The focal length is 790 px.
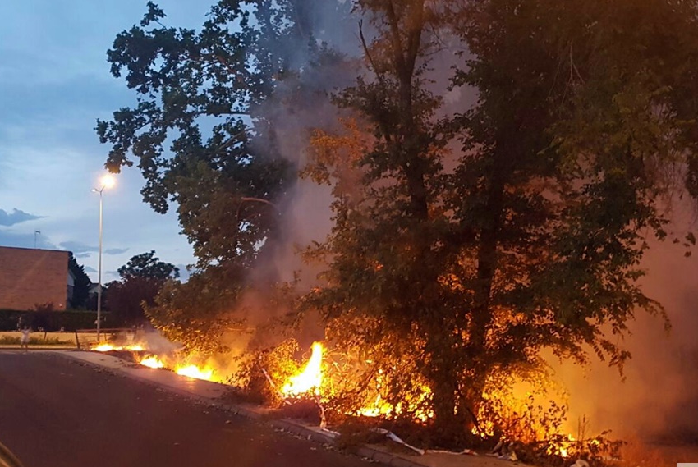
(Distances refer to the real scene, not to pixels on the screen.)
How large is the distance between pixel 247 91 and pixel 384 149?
42.7 feet

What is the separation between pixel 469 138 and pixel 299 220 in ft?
32.6

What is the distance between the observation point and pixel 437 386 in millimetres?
11662

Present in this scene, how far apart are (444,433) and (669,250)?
9687mm

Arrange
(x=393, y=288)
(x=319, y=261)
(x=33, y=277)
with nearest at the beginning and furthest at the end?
1. (x=393, y=288)
2. (x=319, y=261)
3. (x=33, y=277)

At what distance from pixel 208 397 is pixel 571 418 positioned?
7.81 m

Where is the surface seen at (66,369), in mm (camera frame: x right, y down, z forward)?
(-9126, 4412, 25934)

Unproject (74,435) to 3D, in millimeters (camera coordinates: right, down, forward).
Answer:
(-4018, 2956, 11732)

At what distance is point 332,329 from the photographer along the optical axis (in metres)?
13.0

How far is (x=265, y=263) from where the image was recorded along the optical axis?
21.5 metres

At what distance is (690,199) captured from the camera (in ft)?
37.5

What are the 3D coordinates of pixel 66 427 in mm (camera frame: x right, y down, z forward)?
(-4431, 3037, 12565)

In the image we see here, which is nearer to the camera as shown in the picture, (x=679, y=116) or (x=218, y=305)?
(x=679, y=116)

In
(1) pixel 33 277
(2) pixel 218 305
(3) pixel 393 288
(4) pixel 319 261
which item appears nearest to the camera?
(3) pixel 393 288

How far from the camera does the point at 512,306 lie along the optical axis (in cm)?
1079

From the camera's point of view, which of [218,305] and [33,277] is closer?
[218,305]

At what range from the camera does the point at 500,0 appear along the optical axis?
1153cm

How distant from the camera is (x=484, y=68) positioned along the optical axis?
1116cm

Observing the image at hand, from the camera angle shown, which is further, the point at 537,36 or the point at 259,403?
the point at 259,403

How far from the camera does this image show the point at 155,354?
2843 cm

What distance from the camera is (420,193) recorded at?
38.9ft

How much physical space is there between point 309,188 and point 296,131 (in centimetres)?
158

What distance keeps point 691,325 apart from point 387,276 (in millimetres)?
12622
